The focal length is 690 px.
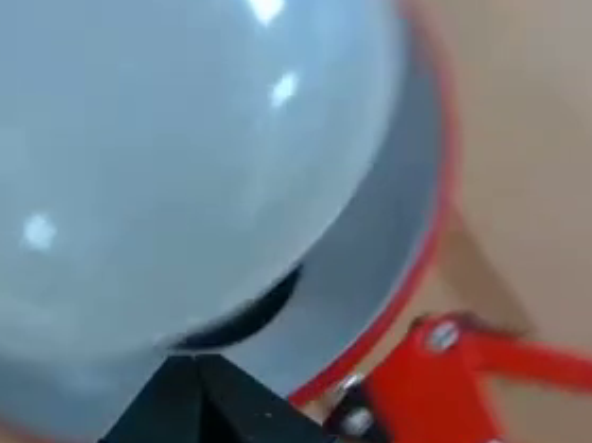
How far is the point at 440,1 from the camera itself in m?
0.265

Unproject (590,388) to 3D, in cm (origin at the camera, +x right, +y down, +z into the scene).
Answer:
(8.6, 5.0, 22.4)

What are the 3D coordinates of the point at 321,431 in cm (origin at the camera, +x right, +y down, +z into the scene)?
(0.3, 2.4, 8.0)

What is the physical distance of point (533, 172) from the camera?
9.56 inches

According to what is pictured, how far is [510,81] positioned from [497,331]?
3.27 inches

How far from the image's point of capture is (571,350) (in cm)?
22.8

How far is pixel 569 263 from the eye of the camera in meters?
0.234

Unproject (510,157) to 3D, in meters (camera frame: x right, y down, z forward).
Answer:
(0.067, -0.020, 0.246)

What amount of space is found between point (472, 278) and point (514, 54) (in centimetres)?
7.6

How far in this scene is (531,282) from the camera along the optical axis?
23.5 centimetres

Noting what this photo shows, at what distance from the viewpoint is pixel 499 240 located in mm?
241

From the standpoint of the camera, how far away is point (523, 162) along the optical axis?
0.245 meters

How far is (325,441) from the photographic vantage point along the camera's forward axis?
7.7cm

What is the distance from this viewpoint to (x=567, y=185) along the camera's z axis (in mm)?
239
